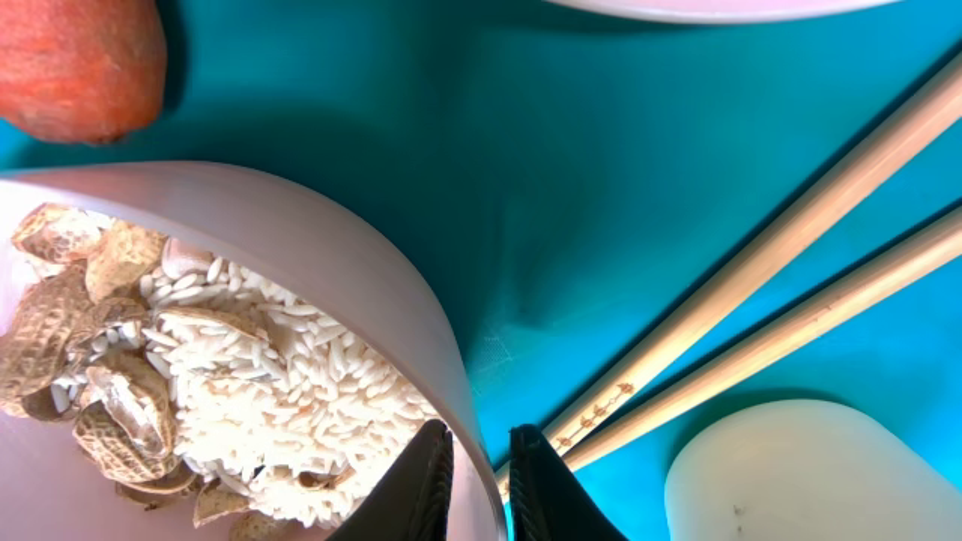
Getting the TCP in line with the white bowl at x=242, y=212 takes 1.4 inches left and 1.9 inches up.
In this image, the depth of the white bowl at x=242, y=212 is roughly 2.9 inches.
